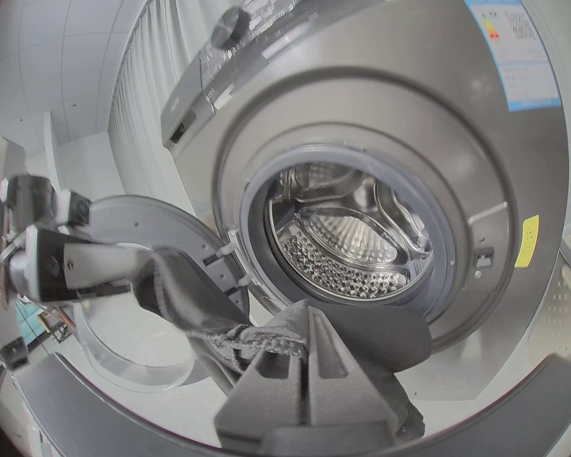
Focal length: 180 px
Judge whether the drum at column 349, row 238 lies more than 23 centimeters away from the camera. (Y/N)
Y
Is it the spot at column 139, row 216 or the spot at column 419, row 261 that's closer to the camera?
the spot at column 139, row 216
How much more remote from the camera is the spot at column 396, row 258 than the spot at column 249, row 85?
31.2 centimeters
How far does the spot at column 218, row 121 lie from the point of view of this shot?
23.1 centimeters
